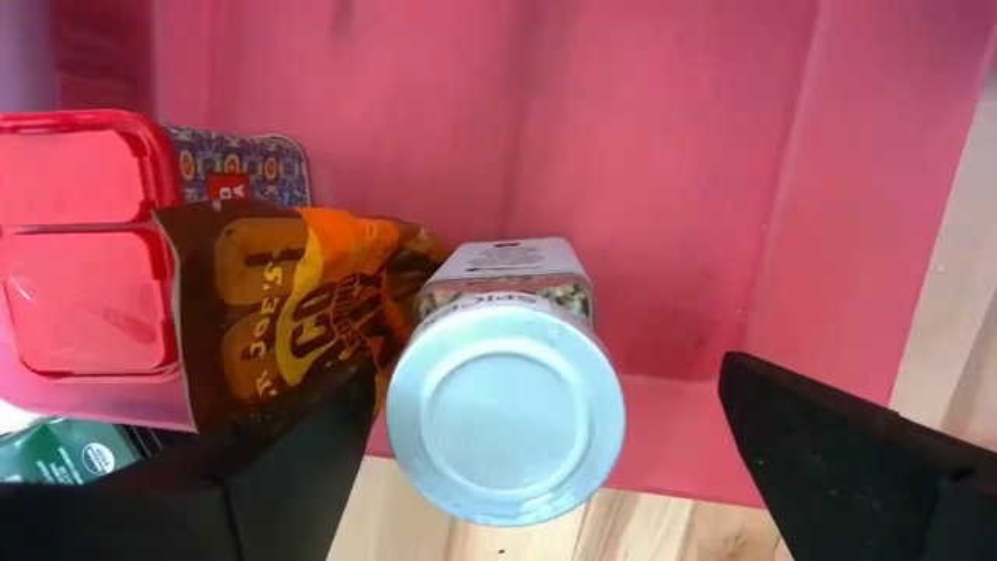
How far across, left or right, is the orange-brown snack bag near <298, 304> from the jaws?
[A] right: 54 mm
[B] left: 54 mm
B
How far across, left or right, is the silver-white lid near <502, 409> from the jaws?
left: 10 mm
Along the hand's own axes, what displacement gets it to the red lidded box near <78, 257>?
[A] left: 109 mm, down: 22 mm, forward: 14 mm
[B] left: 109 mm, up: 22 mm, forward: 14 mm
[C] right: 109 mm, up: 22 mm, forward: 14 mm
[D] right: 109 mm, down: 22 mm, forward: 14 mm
B
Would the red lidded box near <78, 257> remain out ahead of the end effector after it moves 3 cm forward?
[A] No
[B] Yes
A
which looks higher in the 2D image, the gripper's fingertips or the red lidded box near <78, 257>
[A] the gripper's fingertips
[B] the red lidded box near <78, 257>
B
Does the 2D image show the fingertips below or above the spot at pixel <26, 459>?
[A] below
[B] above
B
